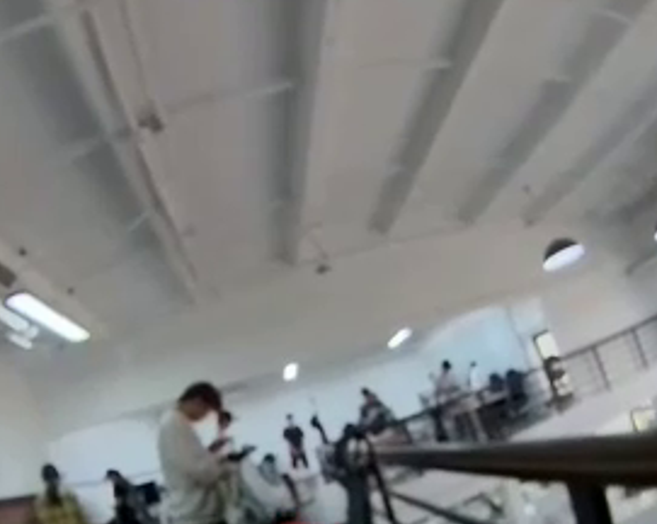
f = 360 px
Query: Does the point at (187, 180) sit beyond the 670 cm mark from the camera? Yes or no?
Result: No
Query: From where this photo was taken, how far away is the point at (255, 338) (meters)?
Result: 5.259 m
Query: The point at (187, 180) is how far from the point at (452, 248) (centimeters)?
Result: 445.2 cm
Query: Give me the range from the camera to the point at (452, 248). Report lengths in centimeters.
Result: 628.7 cm
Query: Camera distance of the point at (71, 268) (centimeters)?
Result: 367.9 cm
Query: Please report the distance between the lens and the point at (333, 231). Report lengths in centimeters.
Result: 588.7 cm
